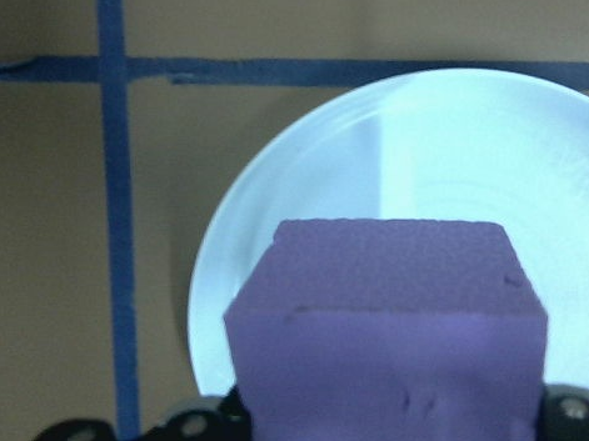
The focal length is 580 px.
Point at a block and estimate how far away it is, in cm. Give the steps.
Pixel: (378, 332)
Endpoints: (226, 332), (545, 332)
Span in pixels = 545 - 226 = 319 px
Real span: about 6.0 cm
Distance from the camera = focal length * real span / span in pixels = 580 * 6.0 / 319 = 10.9 cm
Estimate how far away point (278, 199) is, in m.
0.227
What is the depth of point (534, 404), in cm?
11.3
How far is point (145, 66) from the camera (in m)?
0.221
